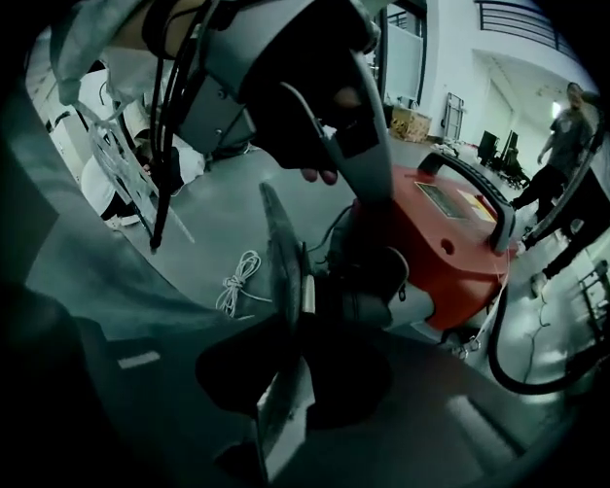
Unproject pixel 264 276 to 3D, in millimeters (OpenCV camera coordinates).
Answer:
(-173, 139, 605)

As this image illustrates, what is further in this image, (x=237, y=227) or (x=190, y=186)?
(x=190, y=186)

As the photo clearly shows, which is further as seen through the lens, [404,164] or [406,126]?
[406,126]

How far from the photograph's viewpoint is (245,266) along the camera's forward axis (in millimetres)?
635

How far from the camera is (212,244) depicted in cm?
74.6

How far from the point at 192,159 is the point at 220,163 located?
1.082 feet

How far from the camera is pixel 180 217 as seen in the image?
0.93m

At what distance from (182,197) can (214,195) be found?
42.8cm

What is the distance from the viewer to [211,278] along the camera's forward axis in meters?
0.61

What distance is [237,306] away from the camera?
523mm

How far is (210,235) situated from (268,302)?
22.27 inches

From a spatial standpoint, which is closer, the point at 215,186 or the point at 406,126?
the point at 215,186

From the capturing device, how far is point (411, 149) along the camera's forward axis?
154.6 centimetres

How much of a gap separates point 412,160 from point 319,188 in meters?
1.25

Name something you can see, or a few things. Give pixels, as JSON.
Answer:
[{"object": "coiled white cord", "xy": [239, 279]}]

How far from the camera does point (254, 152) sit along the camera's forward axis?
5.083 feet

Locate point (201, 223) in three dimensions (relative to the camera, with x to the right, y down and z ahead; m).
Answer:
(-0.698, -0.140, 0.868)

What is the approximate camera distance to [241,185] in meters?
1.10
